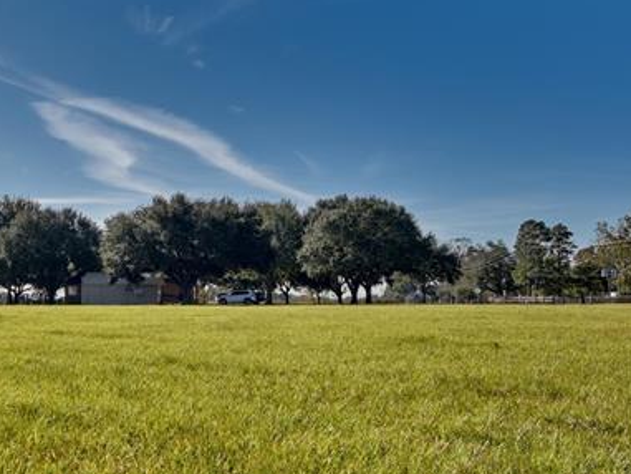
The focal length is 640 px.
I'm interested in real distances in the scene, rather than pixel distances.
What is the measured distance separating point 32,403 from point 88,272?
71040 mm

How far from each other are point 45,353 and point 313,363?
3.92 meters

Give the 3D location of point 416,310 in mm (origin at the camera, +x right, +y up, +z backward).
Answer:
(4277, -3806, -33808)

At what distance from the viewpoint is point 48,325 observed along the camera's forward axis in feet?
53.9

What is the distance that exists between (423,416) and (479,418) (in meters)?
0.44

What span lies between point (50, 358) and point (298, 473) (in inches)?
230

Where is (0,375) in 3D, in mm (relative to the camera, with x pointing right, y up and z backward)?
(-3565, -1586, -6535)

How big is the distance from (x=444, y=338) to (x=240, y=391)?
8.38 m

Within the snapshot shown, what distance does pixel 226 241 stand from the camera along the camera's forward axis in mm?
68345

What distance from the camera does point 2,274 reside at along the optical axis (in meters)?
64.1

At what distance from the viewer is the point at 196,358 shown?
898 cm

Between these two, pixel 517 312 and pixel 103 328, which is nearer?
pixel 103 328

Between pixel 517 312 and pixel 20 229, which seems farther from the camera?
pixel 20 229

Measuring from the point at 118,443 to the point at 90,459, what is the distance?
16.3 inches

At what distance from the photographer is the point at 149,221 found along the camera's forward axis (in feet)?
213

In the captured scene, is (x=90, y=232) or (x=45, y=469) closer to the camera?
(x=45, y=469)

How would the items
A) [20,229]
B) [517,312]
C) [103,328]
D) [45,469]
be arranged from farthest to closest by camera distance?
[20,229] → [517,312] → [103,328] → [45,469]

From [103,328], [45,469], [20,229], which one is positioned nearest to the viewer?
[45,469]

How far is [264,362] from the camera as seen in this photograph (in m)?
8.81

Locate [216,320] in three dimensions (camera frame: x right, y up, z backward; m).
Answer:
(-3.52, -2.86, -21.09)

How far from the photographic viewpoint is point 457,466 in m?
4.03

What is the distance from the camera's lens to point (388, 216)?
229 feet

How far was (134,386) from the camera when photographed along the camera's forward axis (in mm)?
6183
